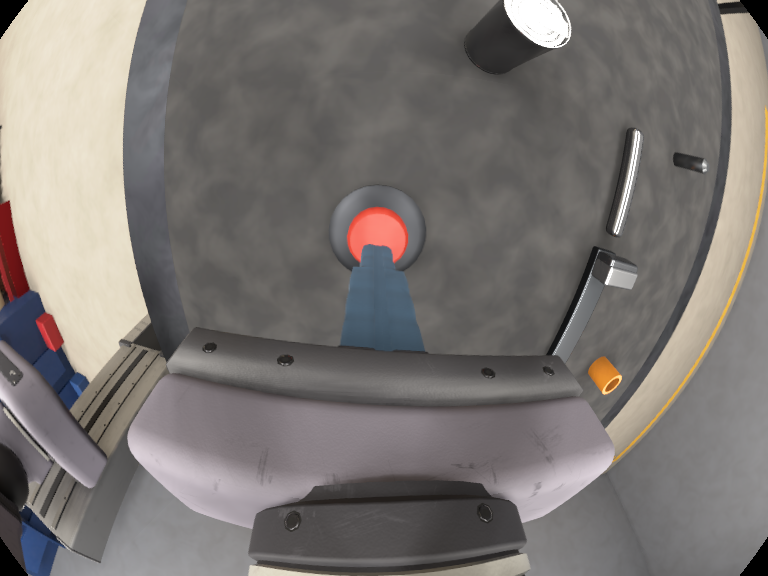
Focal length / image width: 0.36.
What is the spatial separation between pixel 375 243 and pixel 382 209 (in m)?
0.030

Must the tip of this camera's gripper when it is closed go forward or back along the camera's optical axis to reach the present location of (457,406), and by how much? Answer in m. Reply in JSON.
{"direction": "back", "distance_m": 0.143}

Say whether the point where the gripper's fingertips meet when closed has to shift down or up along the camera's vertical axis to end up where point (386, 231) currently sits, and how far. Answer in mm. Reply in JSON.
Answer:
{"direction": "up", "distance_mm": 27}

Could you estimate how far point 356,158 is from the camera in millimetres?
224

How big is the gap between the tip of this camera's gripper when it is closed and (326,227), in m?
0.076

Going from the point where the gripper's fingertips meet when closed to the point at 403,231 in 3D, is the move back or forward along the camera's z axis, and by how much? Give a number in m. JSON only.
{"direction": "forward", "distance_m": 0.025}

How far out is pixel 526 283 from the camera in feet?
0.948

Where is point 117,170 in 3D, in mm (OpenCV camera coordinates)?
(-1432, -631, 885)

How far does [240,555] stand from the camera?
6.738ft

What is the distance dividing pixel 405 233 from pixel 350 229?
1.87 inches

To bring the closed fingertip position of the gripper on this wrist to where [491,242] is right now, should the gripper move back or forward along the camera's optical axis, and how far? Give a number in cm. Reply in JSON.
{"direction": "forward", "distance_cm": 5.8}

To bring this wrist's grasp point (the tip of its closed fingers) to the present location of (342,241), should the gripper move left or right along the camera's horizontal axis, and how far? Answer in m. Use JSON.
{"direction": "left", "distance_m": 0.032}

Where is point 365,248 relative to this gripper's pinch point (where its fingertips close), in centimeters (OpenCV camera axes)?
(-0.7, -0.6, -1.6)

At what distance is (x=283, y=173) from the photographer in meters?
0.227

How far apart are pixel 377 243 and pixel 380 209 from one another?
0.030 m

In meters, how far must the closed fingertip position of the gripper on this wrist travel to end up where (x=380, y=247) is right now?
0.013

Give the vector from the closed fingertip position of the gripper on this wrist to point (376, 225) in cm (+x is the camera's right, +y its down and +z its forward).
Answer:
(0.0, -3.2, 2.2)

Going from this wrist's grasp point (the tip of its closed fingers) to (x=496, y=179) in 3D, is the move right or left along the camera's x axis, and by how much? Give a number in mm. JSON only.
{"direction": "right", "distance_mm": 114}

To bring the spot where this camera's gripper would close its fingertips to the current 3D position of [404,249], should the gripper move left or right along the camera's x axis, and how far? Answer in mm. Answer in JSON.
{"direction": "right", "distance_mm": 24}

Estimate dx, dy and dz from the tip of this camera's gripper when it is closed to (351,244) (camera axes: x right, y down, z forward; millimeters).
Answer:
(-22, -17, 29)
